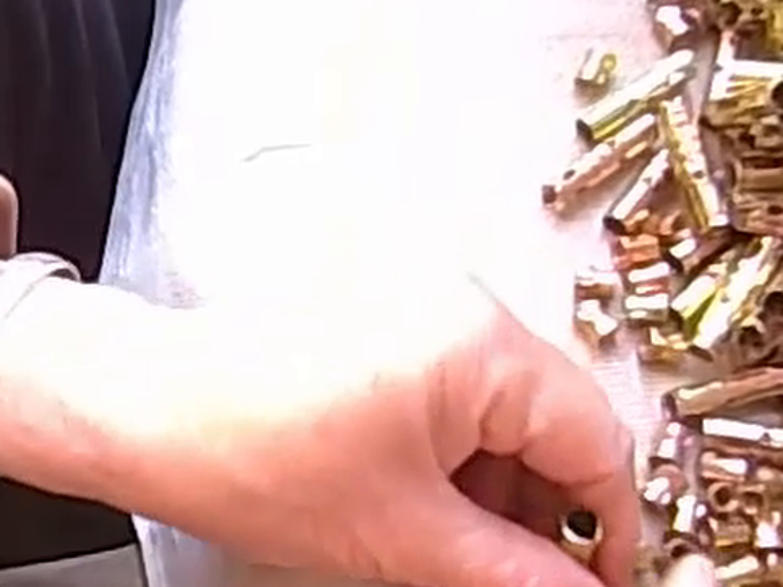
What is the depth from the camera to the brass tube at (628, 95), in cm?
36.2
